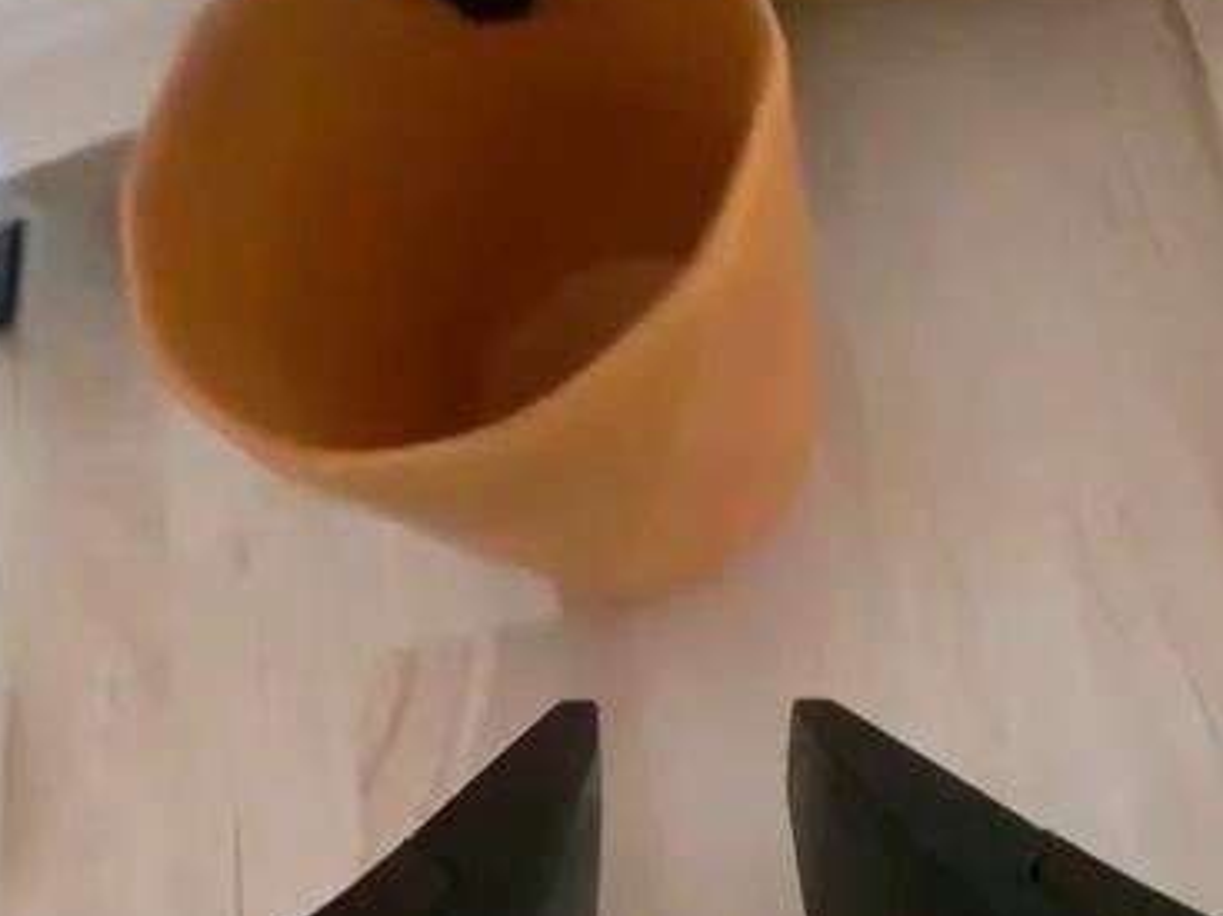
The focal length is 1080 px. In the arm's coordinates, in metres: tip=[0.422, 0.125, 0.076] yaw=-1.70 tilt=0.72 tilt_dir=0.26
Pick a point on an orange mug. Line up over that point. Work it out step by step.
Orange mug: pixel (464, 228)
Going straight down, the gripper lands at: (827, 799)
Offset right in the image ~ -0.048 m
Offset up in the image ~ 0.092 m
Image right, in the arm's axes = (cos(yaw), sin(yaw)) = (cos(-1.70), sin(-1.70)) = (-0.129, -0.992)
Image up, in the arm's axes = (-sin(yaw), cos(yaw)) = (0.992, -0.129)
Move = offset right * image right + offset up * image up = -0.048 * (-0.129, -0.992) + 0.092 * (0.992, -0.129) = (0.097, 0.036) m
Goal = tip + move = (0.422, 0.125) + (0.097, 0.036) = (0.519, 0.161) m
Length of the move = sqrt(0.097**2 + 0.036**2) = 0.103 m
Lined up already (within 0.02 m)? 0.103 >= 0.02, so no
